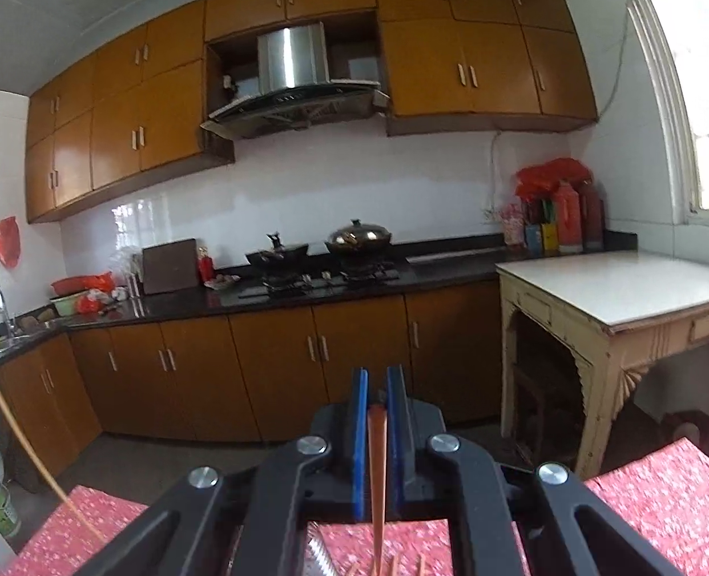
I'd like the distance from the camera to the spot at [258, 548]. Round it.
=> ~4 cm
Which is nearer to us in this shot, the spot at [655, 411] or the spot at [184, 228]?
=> the spot at [655, 411]
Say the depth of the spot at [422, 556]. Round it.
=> ~34 cm
